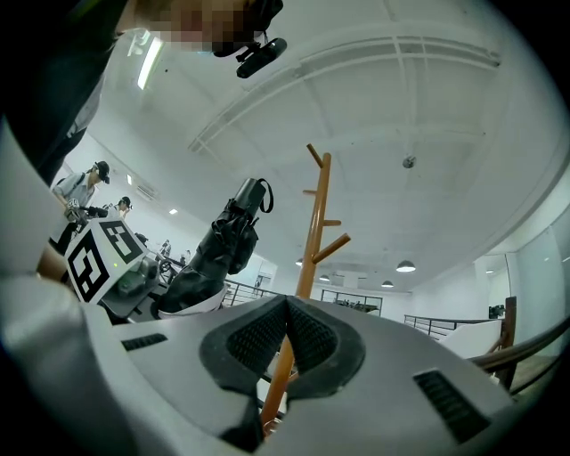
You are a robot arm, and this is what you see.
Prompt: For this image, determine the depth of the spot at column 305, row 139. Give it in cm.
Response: 213.4

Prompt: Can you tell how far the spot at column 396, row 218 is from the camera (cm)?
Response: 295.1

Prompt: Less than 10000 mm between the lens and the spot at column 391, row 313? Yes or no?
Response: yes

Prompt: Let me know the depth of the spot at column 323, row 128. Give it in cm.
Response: 187.4

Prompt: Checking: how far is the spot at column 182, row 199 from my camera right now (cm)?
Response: 323.6

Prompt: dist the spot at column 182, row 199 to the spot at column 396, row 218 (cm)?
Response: 589.9

